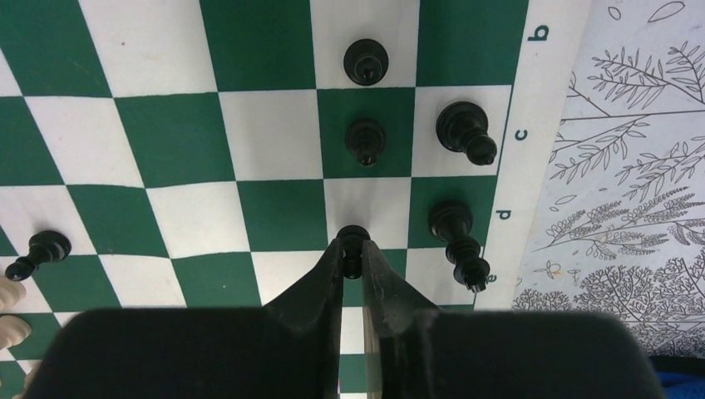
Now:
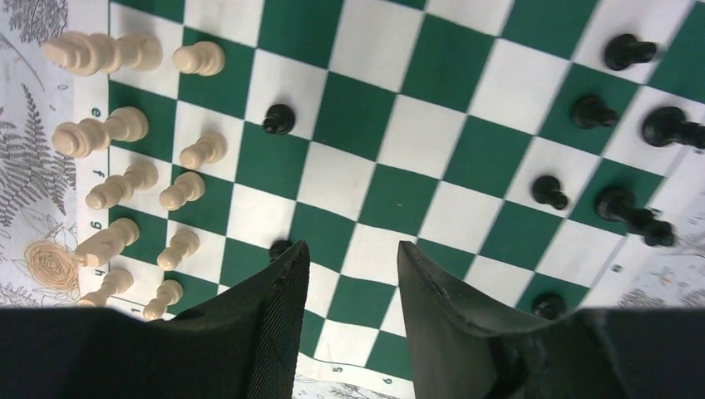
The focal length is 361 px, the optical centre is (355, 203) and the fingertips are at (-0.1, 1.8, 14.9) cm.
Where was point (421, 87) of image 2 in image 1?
[168, 172]
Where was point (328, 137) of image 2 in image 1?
[112, 246]
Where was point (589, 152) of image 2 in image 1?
[396, 176]
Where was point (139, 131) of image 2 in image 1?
out of view
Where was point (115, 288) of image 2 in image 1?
out of view
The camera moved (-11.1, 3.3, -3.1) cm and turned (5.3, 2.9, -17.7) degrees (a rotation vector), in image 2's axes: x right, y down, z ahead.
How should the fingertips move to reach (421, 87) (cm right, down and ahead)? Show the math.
In image 1: (168, 172)
Lens distortion: small
Corrected for the turn = (168, 172) rotated by (-5.3, -2.9, 17.7) degrees = (160, 146)
Disparity in x = 160 − 421 = -261 px
Pixels from centre = 160 − 355 = -195 px
Depth = (focal length × move right − pixels from centre × move ahead) ÷ disparity = (361 × (-11.1) − (-195) × (-3.1)) ÷ (-261) = (-4007.1 − 604.5) ÷ (-261) = -4611.6 ÷ (-261) = 17.7 cm
Right of the camera = (x − centre x) × depth ÷ focal length = (421 − 355) × 17.7 ÷ 361 = 3.2 cm
Down from the camera = (y − centre y) × depth ÷ focal length = (87 − 203) × 17.7 ÷ 361 = -5.7 cm
Offset = (right, down, depth) − fingertips = (3.2, -5.7, 17.7) − (-0.1, 1.8, 14.9) = (3.3, -7.5, 2.8) cm
Would the fingertips close on that exact spot? no
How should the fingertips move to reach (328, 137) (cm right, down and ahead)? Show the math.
In image 1: (112, 246)
Lens distortion: small
Corrected for the turn = (112, 246) rotated by (-5.3, -2.9, 17.7) degrees = (76, 199)
Disparity in x = 76 − 328 = -252 px
Pixels from centre = 76 − 355 = -279 px
Depth = (focal length × move right − pixels from centre × move ahead) ÷ disparity = (361 × (-11.1) − (-279) × (-3.1)) ÷ (-252) = (-4007.1 − 864.9) ÷ (-252) = -4872 ÷ (-252) = 19.3 cm
Right of the camera = (x − centre x) × depth ÷ focal length = (328 − 355) × 19.3 ÷ 361 = -1.4 cm
Down from the camera = (y − centre y) × depth ÷ focal length = (137 − 203) × 19.3 ÷ 361 = -3.5 cm
Offset = (right, down, depth) − fingertips = (-1.4, -3.5, 19.3) − (-0.1, 1.8, 14.9) = (-1.3, -5.3, 4.4) cm
Would the fingertips close on that exact spot? no
